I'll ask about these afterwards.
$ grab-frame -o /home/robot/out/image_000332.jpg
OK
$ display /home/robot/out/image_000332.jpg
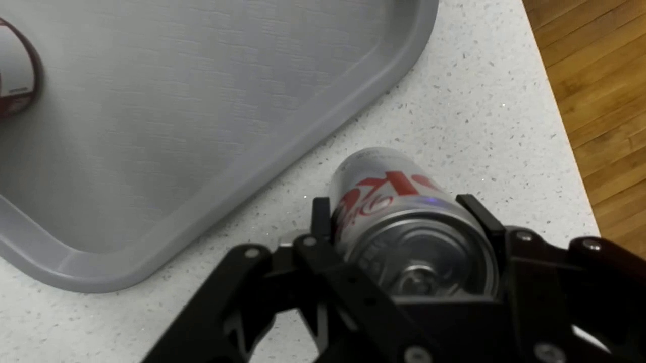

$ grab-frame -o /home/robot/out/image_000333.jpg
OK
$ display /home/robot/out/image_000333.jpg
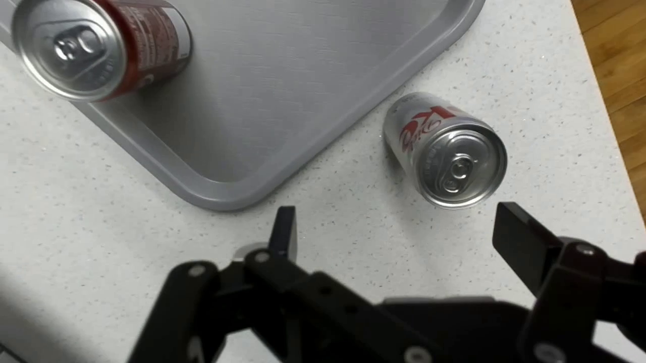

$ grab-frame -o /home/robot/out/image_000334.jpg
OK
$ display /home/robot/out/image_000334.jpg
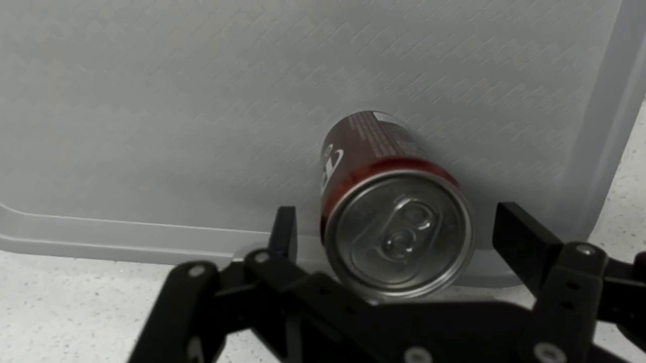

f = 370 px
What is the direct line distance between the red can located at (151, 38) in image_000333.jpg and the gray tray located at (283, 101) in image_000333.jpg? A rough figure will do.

Straight line: 4 in.

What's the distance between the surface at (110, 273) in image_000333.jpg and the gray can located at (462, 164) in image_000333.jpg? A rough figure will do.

Straight line: 14 in.

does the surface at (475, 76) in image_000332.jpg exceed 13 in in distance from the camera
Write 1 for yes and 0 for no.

0

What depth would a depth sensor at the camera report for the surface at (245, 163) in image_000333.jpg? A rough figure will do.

Somewhere near 13 in.

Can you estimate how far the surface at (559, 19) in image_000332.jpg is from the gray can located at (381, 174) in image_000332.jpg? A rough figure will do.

Roughly 46 in in a straight line.

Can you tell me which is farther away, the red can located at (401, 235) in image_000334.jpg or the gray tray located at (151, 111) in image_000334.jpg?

The gray tray is the more distant one.

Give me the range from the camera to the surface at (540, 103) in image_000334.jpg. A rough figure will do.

The camera is 9 in from the surface at (540, 103) in image_000334.jpg.

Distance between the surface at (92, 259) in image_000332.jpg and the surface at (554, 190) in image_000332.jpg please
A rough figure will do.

It's about 13 in.

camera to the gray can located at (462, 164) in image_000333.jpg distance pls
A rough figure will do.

Roughly 8 in.

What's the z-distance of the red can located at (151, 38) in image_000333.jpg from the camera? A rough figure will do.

Approximately 8 in.

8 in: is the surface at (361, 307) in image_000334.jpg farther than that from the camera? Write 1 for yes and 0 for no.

0

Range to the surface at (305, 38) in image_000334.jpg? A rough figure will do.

Maybe 8 in.

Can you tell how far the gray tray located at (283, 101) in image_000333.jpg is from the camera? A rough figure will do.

Close to 12 in.

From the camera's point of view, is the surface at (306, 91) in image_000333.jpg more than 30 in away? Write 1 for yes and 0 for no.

0

